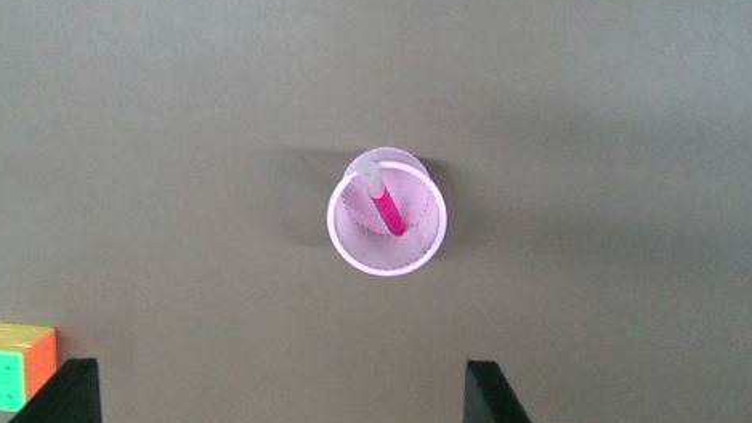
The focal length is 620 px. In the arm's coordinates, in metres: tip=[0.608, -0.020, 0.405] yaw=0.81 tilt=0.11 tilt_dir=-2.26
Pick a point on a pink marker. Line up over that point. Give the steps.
Pink marker: at (369, 175)
Where the gripper would land: (361, 190)
Error right in the image ≈ 0.012 m
Error up in the image ≈ 0.025 m
Image right, in the arm's axes = (cos(yaw), sin(yaw)) = (cos(0.81), sin(0.81)) = (0.689, 0.724)
Image up, in the arm's axes = (-sin(yaw), cos(yaw)) = (-0.724, 0.689)
Move = error right × image right + error up × image up = 0.012 × (0.689, 0.724) + 0.025 × (-0.724, 0.689) = (-0.010, 0.026) m
Target = tip + move = (0.608, -0.020) + (-0.010, 0.026) = (0.598, 0.006) m
Distance to move = √((-0.010)² + 0.026²) = 0.028 m
Lined up before the move (within 0.02 m)? 0.028 ≥ 0.02, so no
